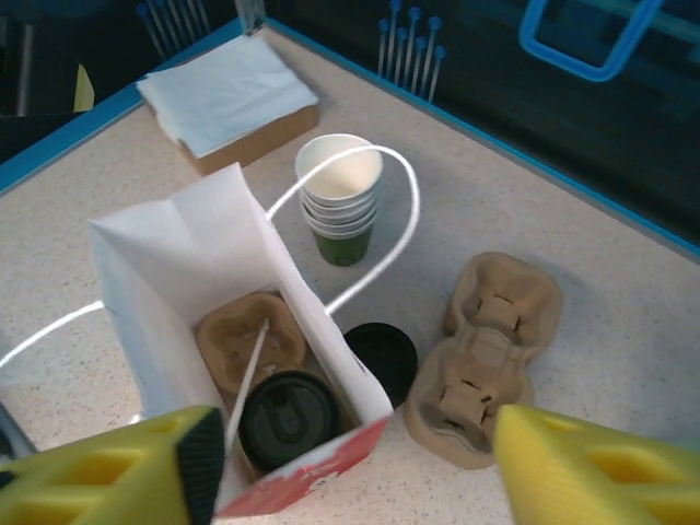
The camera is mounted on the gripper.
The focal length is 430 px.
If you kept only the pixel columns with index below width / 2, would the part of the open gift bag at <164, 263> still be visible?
Yes.
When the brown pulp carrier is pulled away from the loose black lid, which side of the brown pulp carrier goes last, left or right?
Right.
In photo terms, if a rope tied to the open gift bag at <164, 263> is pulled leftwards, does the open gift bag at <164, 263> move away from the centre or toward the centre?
Away from the centre.
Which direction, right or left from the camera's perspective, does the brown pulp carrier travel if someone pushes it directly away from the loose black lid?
Left.
